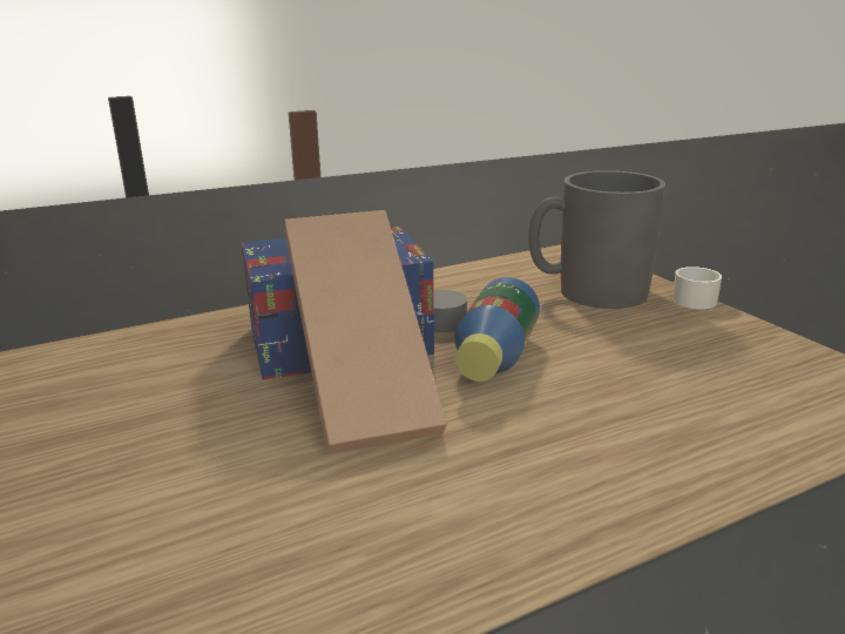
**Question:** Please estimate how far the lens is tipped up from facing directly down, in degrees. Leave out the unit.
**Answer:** 66

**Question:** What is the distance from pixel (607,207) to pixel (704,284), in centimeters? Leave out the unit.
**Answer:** 11.2

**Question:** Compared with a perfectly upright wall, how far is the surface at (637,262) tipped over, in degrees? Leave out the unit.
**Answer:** 2

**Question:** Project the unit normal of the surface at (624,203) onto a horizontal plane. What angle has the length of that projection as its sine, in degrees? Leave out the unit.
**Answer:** 90

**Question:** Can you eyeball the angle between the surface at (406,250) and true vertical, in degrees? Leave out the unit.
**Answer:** 90

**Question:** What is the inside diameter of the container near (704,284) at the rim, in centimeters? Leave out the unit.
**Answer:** 3.5

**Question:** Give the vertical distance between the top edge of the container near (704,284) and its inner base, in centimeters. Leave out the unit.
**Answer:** 2.0

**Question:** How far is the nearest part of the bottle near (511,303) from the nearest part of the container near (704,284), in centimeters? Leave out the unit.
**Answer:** 14.8

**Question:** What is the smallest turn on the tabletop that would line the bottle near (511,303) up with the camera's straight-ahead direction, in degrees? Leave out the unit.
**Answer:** 19

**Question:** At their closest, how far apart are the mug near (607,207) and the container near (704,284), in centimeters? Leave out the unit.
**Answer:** 1.9

